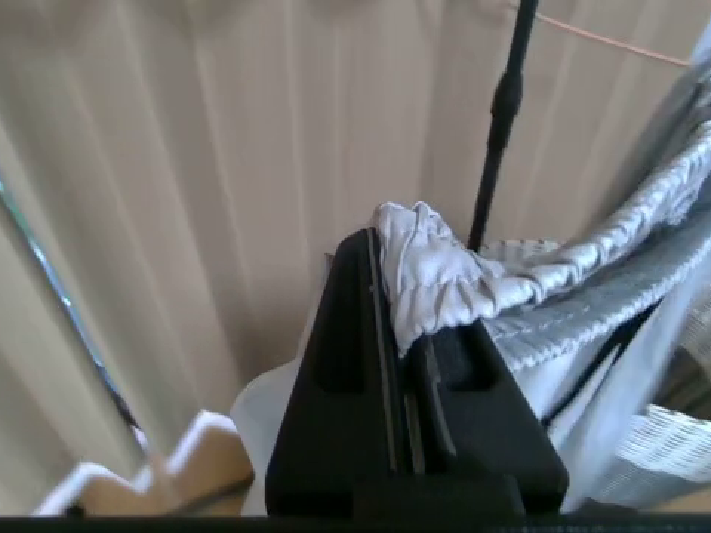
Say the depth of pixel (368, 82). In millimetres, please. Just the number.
795
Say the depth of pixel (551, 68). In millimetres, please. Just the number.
932
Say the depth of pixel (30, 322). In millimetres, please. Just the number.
743
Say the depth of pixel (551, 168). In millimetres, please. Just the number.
1121
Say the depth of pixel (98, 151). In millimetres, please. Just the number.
670
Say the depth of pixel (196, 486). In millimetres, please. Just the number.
1053
